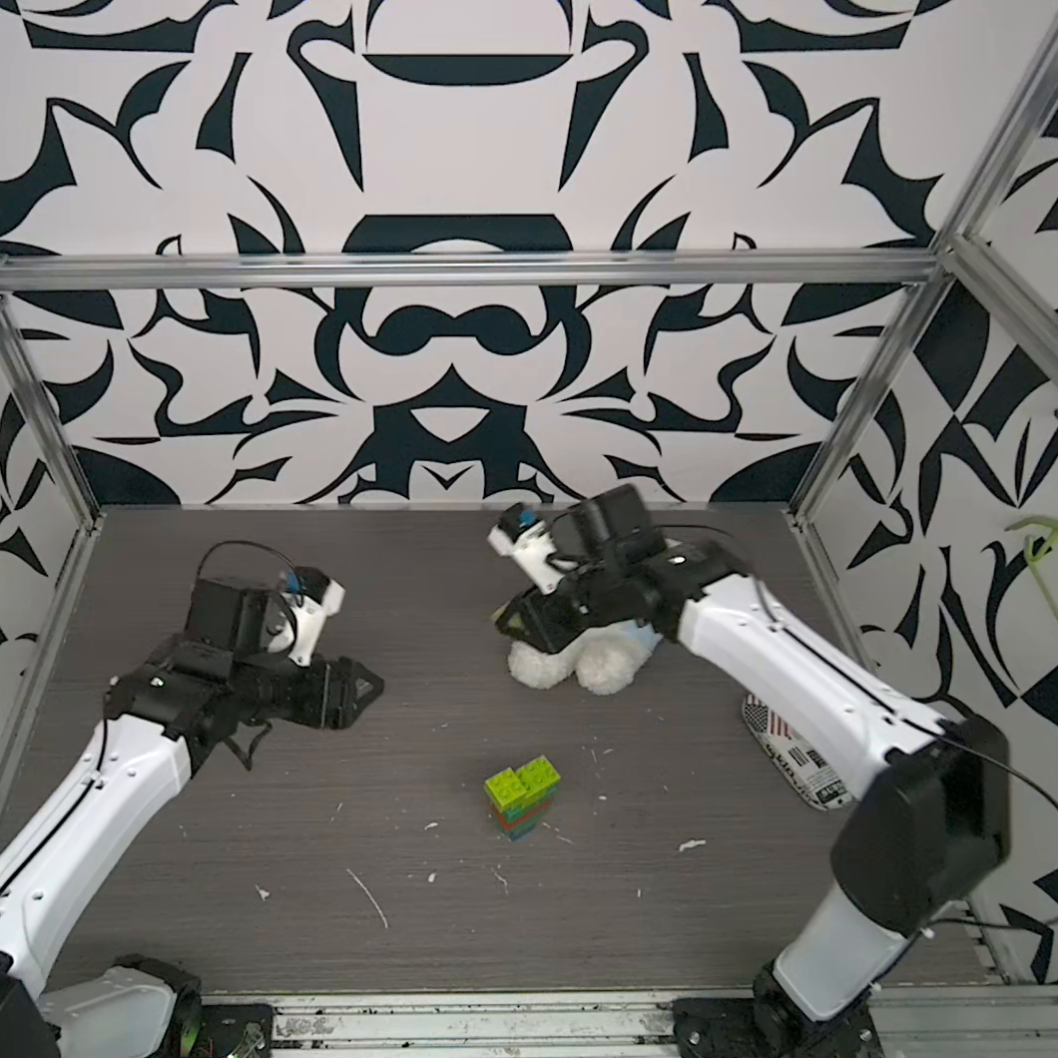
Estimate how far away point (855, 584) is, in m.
1.153
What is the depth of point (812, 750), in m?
0.524
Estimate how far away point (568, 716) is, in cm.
100.3
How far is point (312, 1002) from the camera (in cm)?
78.1
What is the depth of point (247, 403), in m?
1.121
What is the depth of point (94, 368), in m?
1.071
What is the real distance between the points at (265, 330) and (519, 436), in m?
0.409
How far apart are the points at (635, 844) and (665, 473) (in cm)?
61.5
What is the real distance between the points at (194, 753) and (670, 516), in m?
0.944
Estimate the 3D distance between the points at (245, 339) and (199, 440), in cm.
20.2
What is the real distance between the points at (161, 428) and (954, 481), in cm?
108.4
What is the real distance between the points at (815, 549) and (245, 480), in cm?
94.4
